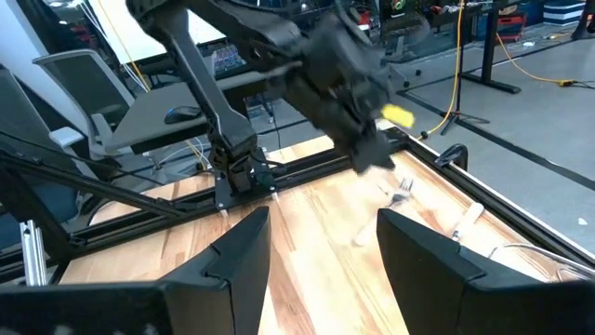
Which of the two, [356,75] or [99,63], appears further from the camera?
[99,63]

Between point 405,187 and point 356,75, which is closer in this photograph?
point 356,75

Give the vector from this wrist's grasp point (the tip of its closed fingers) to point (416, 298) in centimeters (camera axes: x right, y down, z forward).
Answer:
(1.9, 1.6, -3.1)

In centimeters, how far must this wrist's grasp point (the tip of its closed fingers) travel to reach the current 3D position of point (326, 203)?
46.8

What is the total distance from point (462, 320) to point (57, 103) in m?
3.372

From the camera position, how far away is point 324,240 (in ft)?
1.617

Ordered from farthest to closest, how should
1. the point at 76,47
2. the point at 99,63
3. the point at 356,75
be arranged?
the point at 76,47 > the point at 99,63 > the point at 356,75

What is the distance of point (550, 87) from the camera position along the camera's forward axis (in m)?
2.666

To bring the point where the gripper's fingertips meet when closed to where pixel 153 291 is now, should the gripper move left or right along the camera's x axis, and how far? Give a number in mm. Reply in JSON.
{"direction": "left", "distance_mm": 28}

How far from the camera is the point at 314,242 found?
494mm

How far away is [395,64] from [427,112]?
3.430 feet

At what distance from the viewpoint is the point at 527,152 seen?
1.953 meters

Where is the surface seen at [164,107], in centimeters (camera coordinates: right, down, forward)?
(-51.8, -22.1, 111.4)

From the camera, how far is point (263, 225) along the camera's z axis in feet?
0.284

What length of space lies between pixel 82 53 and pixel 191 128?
3.975 ft

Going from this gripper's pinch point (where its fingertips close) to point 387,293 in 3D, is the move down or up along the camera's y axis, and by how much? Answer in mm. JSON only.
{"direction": "down", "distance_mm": 147}

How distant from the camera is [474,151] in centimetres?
207.7

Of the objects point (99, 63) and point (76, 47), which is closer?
point (99, 63)

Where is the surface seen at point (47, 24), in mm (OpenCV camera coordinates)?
(-2397, -1333, 2794)

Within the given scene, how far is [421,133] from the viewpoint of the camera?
2378 millimetres

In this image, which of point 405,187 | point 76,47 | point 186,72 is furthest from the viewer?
point 76,47

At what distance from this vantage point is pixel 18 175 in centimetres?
49.0

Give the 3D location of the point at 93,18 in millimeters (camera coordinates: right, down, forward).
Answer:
(-1812, -1283, 2566)

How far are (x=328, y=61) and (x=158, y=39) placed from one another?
0.329 m

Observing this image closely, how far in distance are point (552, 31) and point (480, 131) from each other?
2.731m

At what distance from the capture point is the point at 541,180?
5.629 ft

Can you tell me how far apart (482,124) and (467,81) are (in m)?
1.019
